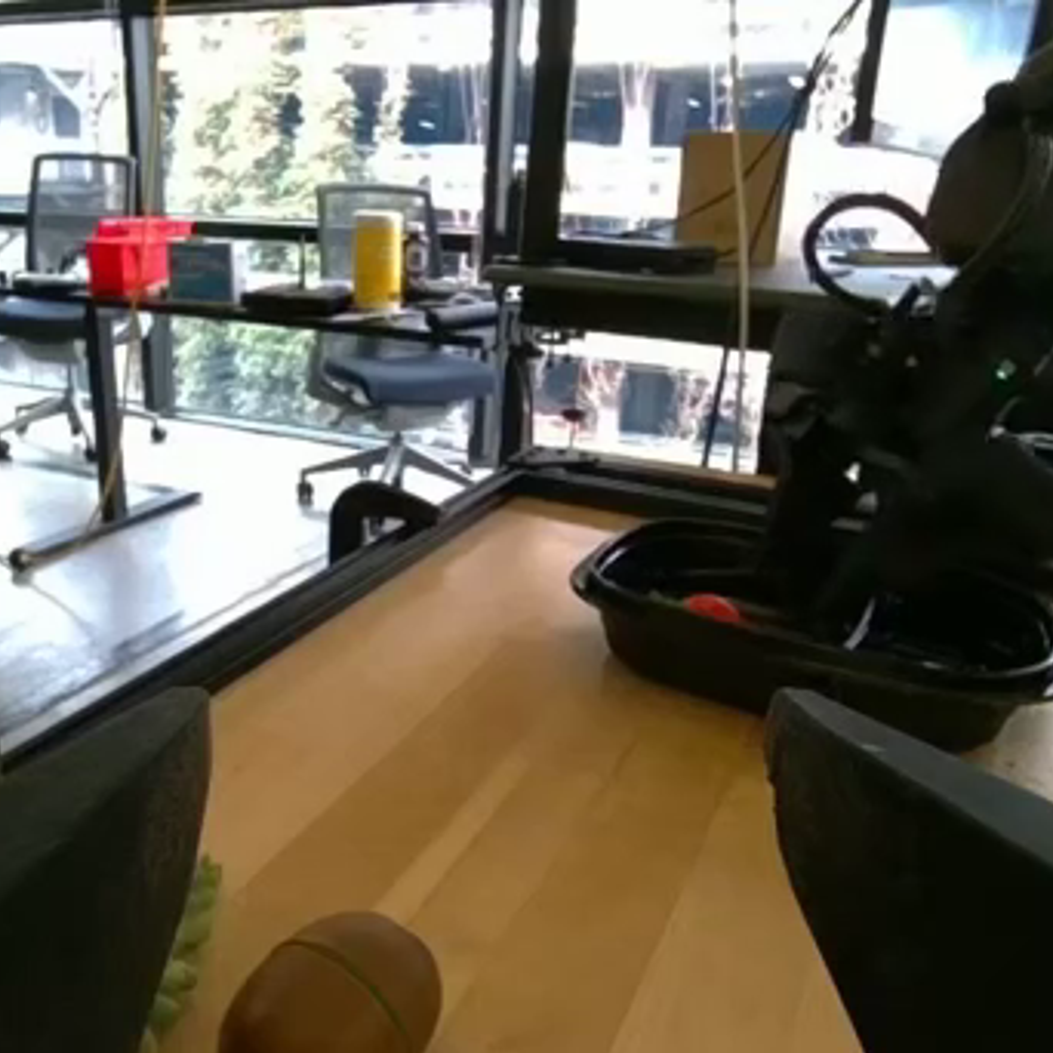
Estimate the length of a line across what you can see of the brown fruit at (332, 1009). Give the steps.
Physical size ≈ 5.7 cm
Opposite edges: (229, 1009), (438, 1009)
Size in pixels = 438 − 229 = 209 px
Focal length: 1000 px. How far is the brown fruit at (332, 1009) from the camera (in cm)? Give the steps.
Distance = focal length × physical size / size in pixels = 1000 × 5.7 / 209 = 27.3 cm
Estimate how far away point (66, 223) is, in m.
3.36
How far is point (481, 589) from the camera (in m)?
0.63
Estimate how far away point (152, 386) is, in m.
3.69
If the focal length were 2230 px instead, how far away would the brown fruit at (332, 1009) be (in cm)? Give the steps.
Distance = focal length × physical size / size in pixels = 2230 × 5.7 / 209 = 60.8 cm
